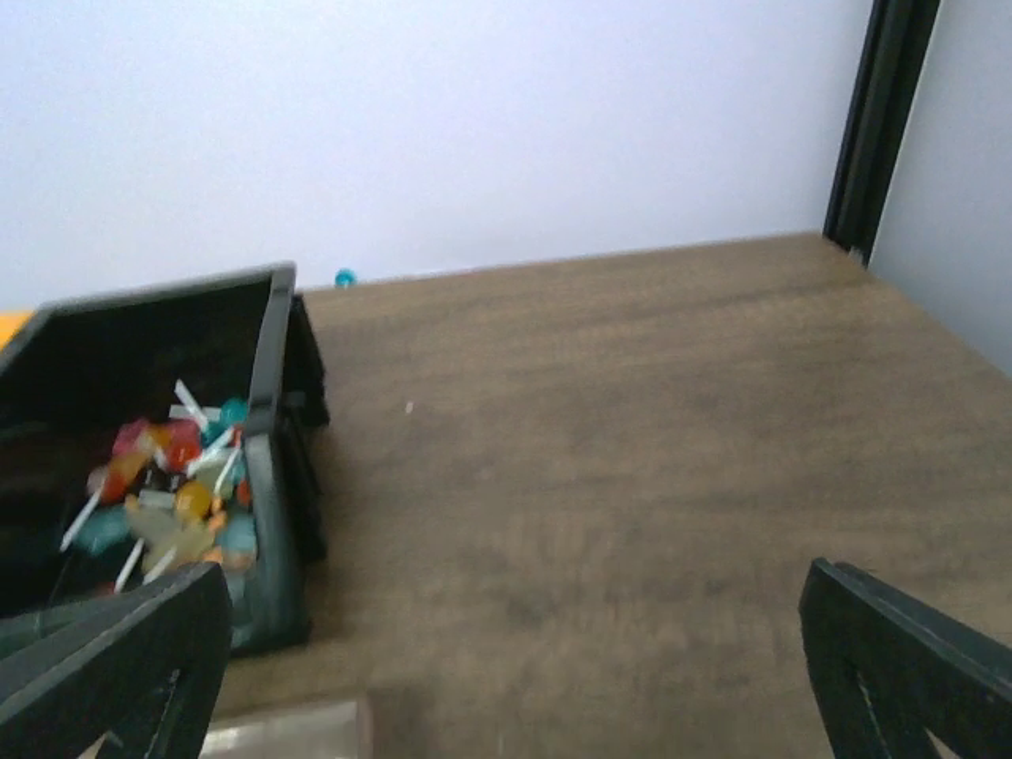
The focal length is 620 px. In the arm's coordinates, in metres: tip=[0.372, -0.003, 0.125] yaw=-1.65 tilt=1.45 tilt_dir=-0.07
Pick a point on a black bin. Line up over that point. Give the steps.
Black bin: at (92, 364)
Going straight down, the gripper lands: below the image
Gap right in the image ≈ -0.210 m
Gap up in the image ≈ 0.192 m
Image right, in the arm's axes = (cos(yaw), sin(yaw)) = (cos(-1.65), sin(-1.65)) = (-0.079, -0.997)
Image up, in the arm's axes = (-sin(yaw), cos(yaw)) = (0.997, -0.079)
Move = gap right × image right + gap up × image up = -0.210 × (-0.079, -0.997) + 0.192 × (0.997, -0.079) = (0.208, 0.194) m
Target = tip + move = (0.372, -0.003) + (0.208, 0.194) = (0.580, 0.191) m
Length of the move = √(0.208² + 0.194²) = 0.284 m
Lined up before the move (within 0.02 m)? 0.284 ≥ 0.02, so no
